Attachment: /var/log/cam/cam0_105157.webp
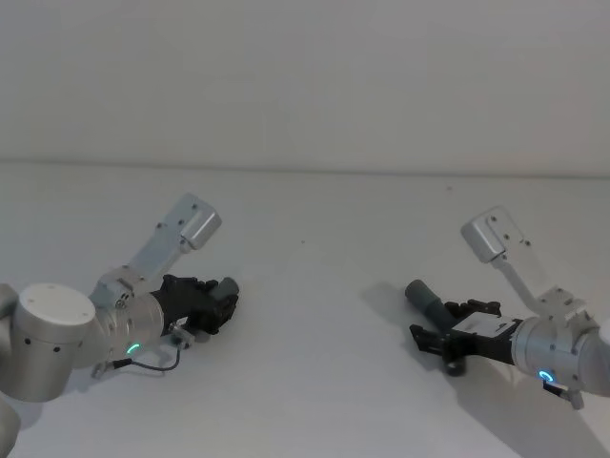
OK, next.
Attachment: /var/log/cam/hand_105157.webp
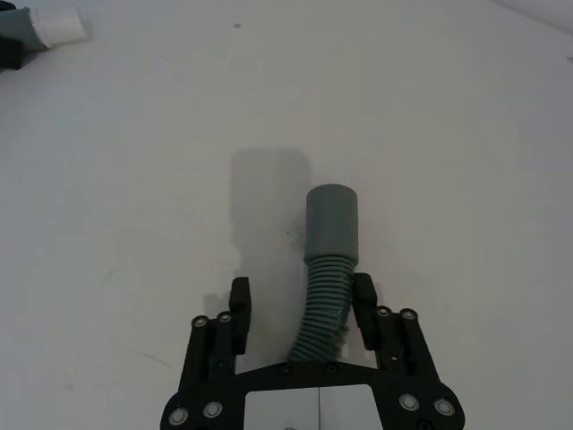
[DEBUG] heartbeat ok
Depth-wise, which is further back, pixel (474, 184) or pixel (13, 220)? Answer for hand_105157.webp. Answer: Pixel (474, 184) is more distant.
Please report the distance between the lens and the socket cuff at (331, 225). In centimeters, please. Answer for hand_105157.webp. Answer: The camera is 16.1 centimeters from the socket cuff at (331, 225).
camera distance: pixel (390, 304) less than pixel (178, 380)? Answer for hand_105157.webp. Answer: No
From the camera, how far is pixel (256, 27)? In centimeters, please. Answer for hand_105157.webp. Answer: Roughly 25.3 centimeters from the viewpoint.
